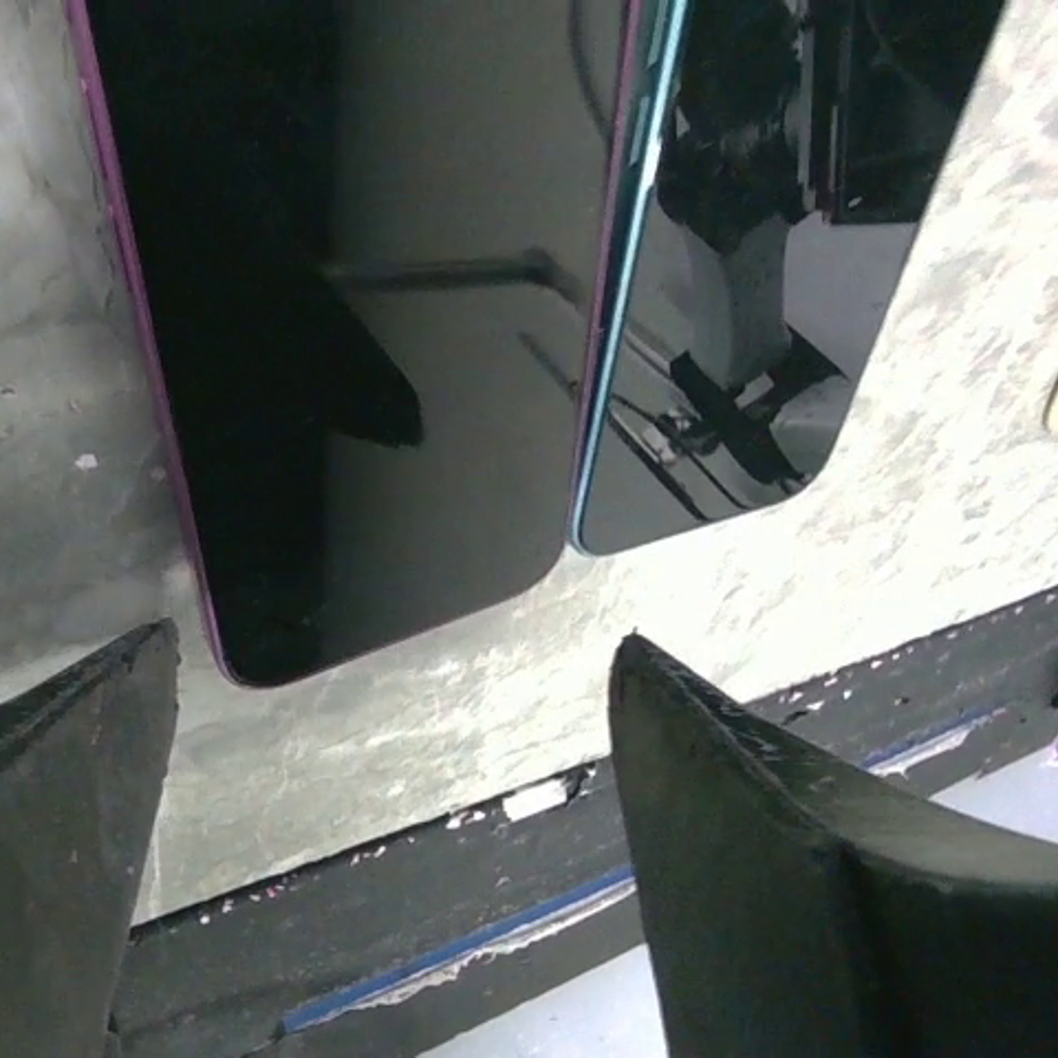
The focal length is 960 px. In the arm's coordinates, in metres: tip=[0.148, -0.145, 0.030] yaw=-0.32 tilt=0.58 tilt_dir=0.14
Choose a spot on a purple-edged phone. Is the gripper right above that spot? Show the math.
Purple-edged phone: pixel (360, 155)
Spot straight below the gripper: (341, 579)
Gap right in the picture ≈ 0.005 m
Gap up in the picture ≈ 0.069 m
Picture right, in the arm's axes = (cos(yaw), sin(yaw)) = (cos(-0.32), sin(-0.32)) = (0.949, -0.315)
Picture up, in the arm's axes = (-sin(yaw), cos(yaw)) = (0.315, 0.949)
Move = gap right × picture right + gap up × picture up = 0.005 × (0.949, -0.315) + 0.069 × (0.315, 0.949) = (0.026, 0.064) m
Goal = tip + move = (0.148, -0.145) + (0.026, 0.064) = (0.174, -0.081) m
Distance to move = √(0.026² + 0.064²) = 0.069 m
Lined up (within 0.02 m)? 0.069 ≥ 0.02, so no
